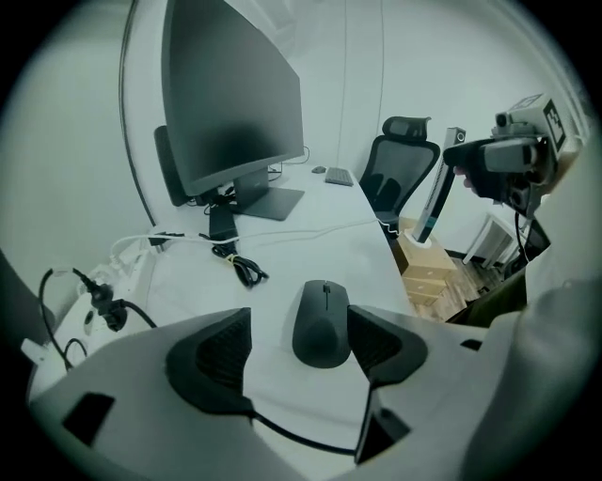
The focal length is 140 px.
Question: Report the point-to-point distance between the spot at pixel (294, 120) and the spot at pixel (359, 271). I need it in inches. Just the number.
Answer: 19.8

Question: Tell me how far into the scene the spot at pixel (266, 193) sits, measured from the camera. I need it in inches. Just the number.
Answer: 18.0

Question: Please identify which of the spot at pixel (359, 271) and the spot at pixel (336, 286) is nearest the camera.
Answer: spot at pixel (336, 286)

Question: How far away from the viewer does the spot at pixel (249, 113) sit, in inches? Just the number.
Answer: 7.4

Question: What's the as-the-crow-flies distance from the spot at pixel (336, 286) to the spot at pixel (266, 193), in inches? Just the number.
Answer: 15.3

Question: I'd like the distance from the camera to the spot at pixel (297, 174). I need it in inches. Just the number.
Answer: 29.5

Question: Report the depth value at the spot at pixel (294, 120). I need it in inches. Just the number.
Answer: 15.7

